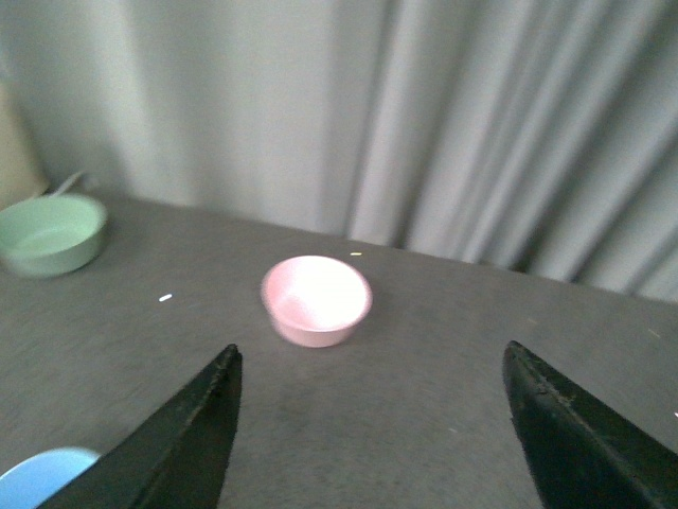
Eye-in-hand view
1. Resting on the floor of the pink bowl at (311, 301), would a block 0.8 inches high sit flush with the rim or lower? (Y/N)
Y
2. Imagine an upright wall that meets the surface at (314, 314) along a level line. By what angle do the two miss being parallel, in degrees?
87
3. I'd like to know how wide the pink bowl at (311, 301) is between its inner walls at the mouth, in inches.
4.4
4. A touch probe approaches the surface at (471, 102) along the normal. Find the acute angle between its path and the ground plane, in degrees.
3
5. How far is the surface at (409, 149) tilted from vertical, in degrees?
1
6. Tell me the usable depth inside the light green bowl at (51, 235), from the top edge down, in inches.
1.4
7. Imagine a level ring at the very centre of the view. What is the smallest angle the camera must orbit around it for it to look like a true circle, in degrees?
51
